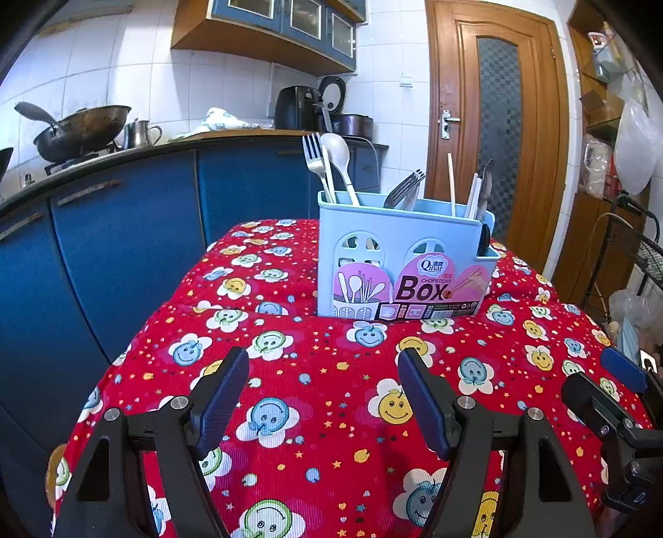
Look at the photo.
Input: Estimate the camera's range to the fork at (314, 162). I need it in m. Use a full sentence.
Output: From where the picture was taken, the fork at (314, 162) is about 0.250 m away.
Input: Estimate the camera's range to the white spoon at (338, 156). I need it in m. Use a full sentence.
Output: From where the picture was taken, the white spoon at (338, 156) is about 0.241 m away.
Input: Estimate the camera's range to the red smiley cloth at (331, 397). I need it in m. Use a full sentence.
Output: From where the picture was taken, the red smiley cloth at (331, 397) is about 0.165 m away.
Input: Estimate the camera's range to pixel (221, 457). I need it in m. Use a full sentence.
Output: From where the picture was taken, pixel (221, 457) is about 0.118 m away.
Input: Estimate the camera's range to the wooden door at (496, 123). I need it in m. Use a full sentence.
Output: From where the picture was taken, the wooden door at (496, 123) is about 0.962 m away.
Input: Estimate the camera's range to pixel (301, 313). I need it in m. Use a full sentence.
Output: From where the picture was taken, pixel (301, 313) is about 0.273 m away.
